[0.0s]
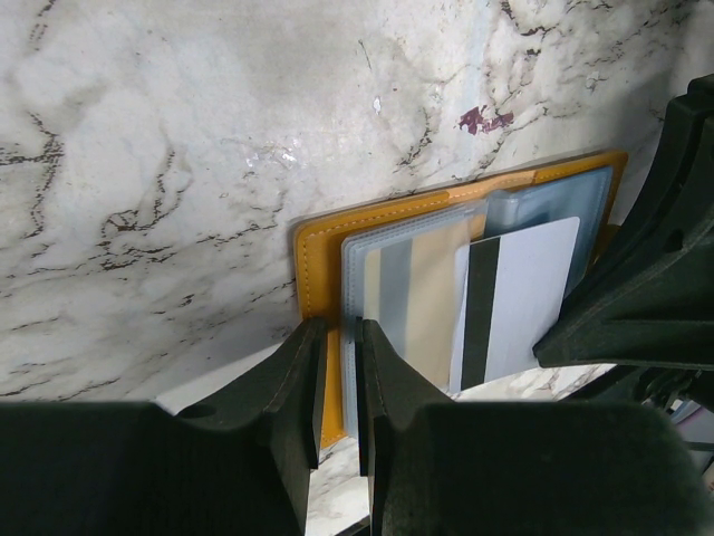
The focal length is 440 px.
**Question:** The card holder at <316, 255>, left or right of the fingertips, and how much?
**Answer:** left by 0.007 meters

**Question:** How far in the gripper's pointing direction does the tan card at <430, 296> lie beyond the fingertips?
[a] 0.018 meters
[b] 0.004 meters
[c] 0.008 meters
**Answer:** [a] 0.018 meters

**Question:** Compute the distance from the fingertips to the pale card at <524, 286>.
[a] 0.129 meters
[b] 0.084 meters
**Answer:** [b] 0.084 meters

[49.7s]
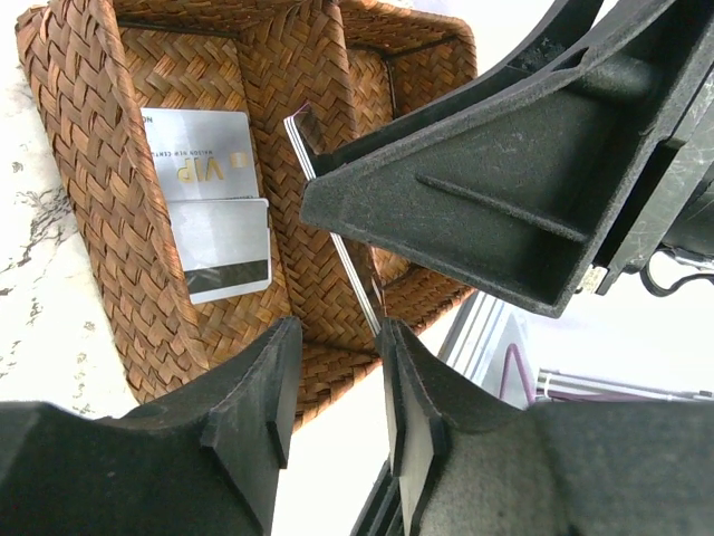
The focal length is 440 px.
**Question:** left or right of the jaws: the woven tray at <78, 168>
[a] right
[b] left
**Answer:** [b] left

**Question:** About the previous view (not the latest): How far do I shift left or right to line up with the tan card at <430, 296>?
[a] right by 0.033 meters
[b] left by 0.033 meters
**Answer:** [a] right by 0.033 meters

